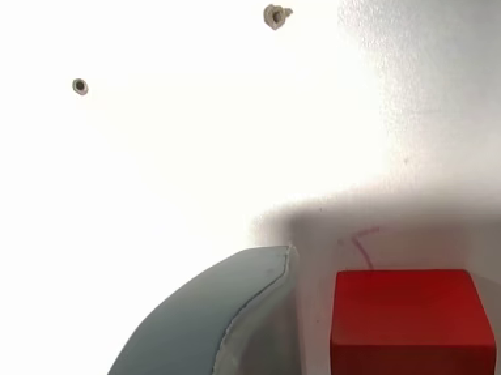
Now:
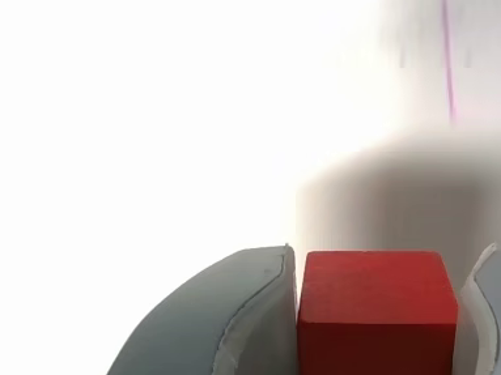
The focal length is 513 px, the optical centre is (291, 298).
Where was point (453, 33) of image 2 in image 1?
hidden
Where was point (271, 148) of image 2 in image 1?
out of view
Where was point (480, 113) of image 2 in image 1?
out of view
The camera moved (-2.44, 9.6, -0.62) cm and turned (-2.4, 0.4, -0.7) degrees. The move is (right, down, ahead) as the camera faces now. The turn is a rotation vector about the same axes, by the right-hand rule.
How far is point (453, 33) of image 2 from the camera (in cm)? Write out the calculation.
Same point in image 1: hidden, so can't triangulate
Depth by eye ~ 17.5 cm
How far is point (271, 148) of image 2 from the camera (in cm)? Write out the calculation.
Same point in image 1: out of view, so can't triangulate
Depth by eye ~ 20.5 cm
